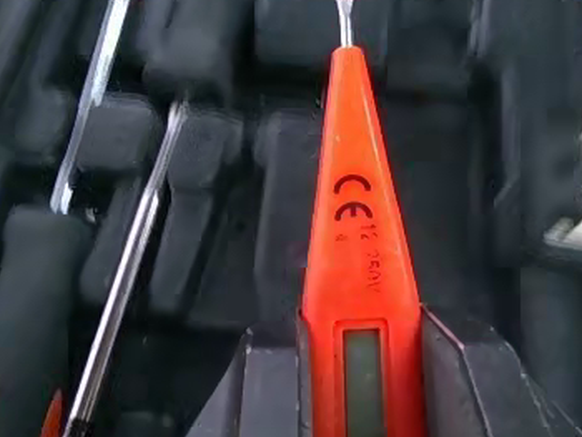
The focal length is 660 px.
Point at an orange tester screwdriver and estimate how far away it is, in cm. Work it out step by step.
Location: (358, 346)
Endpoints: (305, 325), (420, 321)
Span in the image = sqrt((420 - 305)^2 + (325 - 321)^2) = 115 px
True span: about 1.6 cm
Distance from the camera = focal length * true span / span in the image = 660 * 1.6 / 115 = 9.2 cm
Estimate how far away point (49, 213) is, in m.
0.146
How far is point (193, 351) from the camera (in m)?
0.142
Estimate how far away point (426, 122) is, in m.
0.166
